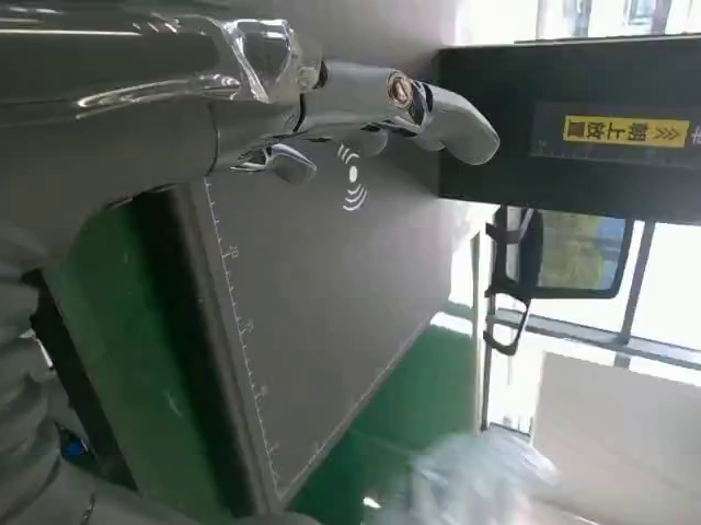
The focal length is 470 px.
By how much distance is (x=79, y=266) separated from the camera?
0.706 ft

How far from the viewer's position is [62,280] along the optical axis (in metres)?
0.211

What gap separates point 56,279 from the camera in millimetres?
208

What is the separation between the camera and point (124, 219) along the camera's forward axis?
22.9cm

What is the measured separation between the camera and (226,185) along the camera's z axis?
240 mm

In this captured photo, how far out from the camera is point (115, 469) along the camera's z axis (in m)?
0.261
